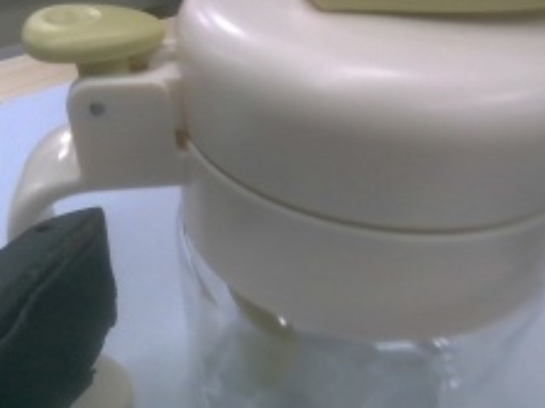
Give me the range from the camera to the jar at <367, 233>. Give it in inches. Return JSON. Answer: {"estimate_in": 3.0}
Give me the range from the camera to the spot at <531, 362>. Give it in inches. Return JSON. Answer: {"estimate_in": 6.7}
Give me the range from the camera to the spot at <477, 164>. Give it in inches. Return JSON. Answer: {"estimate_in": 2.7}
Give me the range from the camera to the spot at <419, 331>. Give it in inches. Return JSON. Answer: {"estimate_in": 3.4}
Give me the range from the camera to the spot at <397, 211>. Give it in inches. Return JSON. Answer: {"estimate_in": 2.9}
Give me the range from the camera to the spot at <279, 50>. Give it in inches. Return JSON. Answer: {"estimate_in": 2.9}
